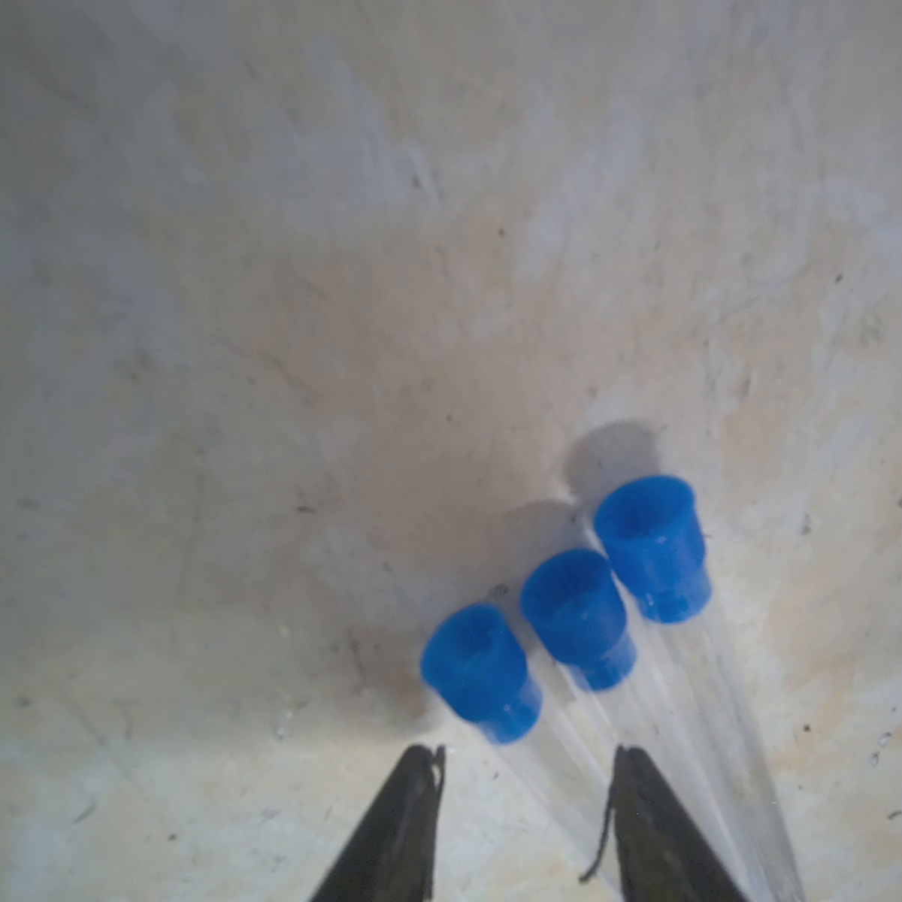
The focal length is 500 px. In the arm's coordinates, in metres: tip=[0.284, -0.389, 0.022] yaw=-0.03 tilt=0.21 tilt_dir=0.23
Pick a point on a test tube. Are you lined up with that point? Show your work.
Test tube: at (645, 524)
Where the gripper would land: (501, 729)
Offset right in the image: about 0.021 m
Offset up in the image: about 0.048 m
Image right, in the arm's axes = (cos(yaw), sin(yaw)) = (cos(-0.03), sin(-0.03)) = (1.000, -0.030)
Image up, in the arm's axes = (-sin(yaw), cos(yaw)) = (0.030, 1.000)
Move = offset right * image right + offset up * image up = 0.021 * (1.000, -0.030) + 0.048 * (0.030, 1.000) = (0.022, 0.047) m
Goal = tip + move = (0.284, -0.389) + (0.022, 0.047) = (0.306, -0.342) m
Length of the move = sqrt(0.022^2 + 0.047^2) = 0.052 m
Lined up (within 0.02 m)? 0.052 >= 0.02, so no
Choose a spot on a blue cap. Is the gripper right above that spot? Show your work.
Blue cap: at (474, 662)
Where the gripper would land: (501, 729)
Offset right in the image: about -0.006 m
Offset up in the image: about 0.028 m
Image right, in the arm's axes = (cos(yaw), sin(yaw)) = (cos(-0.03), sin(-0.03)) = (1.000, -0.030)
Image up, in the arm's axes = (-sin(yaw), cos(yaw)) = (0.030, 1.000)
Move = offset right * image right + offset up * image up = -0.006 * (1.000, -0.030) + 0.028 * (0.030, 1.000) = (-0.005, 0.028) m
Goal = tip + move = (0.284, -0.389) + (-0.005, 0.028) = (0.279, -0.361) m
Length of the move = sqrt((-0.005)^2 + 0.028^2) = 0.028 m
Lined up (within 0.02 m)? 0.028 >= 0.02, so no
